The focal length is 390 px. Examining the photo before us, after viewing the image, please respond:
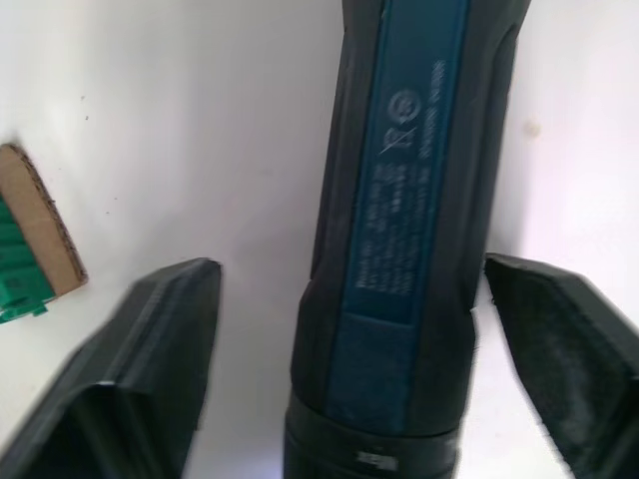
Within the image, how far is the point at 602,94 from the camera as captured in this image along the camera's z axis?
95 mm

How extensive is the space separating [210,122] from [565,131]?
92mm

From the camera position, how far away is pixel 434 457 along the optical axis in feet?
0.254

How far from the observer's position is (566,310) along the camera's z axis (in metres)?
0.066

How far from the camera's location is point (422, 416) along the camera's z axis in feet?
0.247

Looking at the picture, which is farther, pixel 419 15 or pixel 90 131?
pixel 90 131

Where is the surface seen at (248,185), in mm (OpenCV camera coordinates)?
(-19, -13, 105)

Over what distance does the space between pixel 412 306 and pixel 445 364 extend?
15mm

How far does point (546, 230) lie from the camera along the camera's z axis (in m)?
0.100

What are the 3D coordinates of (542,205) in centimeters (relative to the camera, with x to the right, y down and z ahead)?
(5.8, -0.8, 9.9)

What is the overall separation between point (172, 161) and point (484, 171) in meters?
0.080

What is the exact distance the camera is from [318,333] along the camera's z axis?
80mm

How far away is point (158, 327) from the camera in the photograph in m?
0.064

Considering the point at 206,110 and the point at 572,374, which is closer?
the point at 572,374

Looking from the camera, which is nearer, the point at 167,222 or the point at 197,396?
the point at 197,396

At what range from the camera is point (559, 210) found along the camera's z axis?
0.099m

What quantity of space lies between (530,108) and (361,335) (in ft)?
0.233

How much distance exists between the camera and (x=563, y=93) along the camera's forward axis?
0.096 m

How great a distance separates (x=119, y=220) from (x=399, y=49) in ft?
0.287

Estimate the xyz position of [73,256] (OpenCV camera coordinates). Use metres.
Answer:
(-0.071, 0.006, 0.112)

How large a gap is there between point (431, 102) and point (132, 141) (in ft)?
0.270
